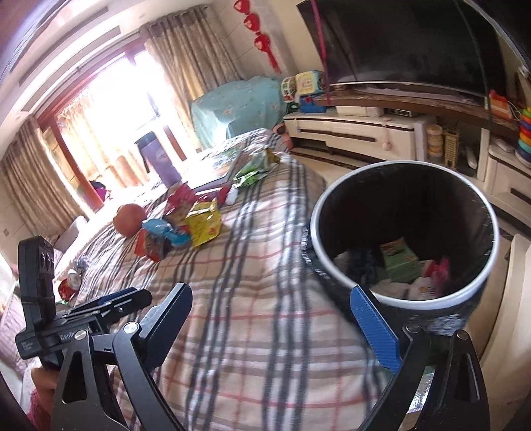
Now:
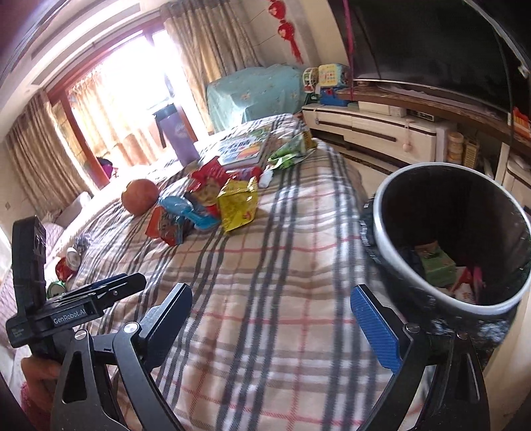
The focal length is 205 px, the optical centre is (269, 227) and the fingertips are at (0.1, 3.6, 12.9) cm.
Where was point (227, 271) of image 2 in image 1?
[197, 279]
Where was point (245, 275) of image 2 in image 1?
[209, 281]
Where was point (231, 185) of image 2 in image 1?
[197, 207]
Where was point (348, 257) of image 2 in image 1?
[289, 260]
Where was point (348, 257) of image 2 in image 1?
[288, 261]
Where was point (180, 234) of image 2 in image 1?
[162, 251]
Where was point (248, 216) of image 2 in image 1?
[213, 232]
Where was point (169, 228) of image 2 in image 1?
[153, 247]
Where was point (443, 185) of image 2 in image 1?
[398, 182]
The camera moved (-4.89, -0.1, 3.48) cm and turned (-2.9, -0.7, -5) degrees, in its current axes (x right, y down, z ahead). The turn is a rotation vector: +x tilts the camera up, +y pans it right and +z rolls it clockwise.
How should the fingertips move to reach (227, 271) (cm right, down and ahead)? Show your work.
Match in image 1: (197, 279)
Lens distortion: too large to triangulate
Estimated depth: about 20.9 cm
Right of the camera = (x - centre x) * depth / focal length = (227 - 269) * 20.9 / 205 = -4.3 cm
Down from the camera = (y - centre y) * depth / focal length = (271 - 227) * 20.9 / 205 = 4.5 cm
From the fingertips = (right, down, depth) - fingertips = (-4.3, 4.5, 20.9) - (0.1, 3.6, 12.9) = (-4.4, 0.9, 8.0) cm
Between the fingers? no
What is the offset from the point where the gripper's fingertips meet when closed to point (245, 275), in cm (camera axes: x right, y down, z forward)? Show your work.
Match in image 1: (209, 281)
Lens distortion: too large to triangulate
Estimated depth: about 19.7 cm
Right of the camera = (x - centre x) * depth / focal length = (245 - 269) * 19.7 / 205 = -2.3 cm
Down from the camera = (y - centre y) * depth / focal length = (275 - 227) * 19.7 / 205 = 4.6 cm
From the fingertips = (right, down, depth) - fingertips = (-2.3, 4.6, 19.7) - (0.1, 3.6, 12.9) = (-2.4, 1.0, 6.8) cm
Between the fingers? no
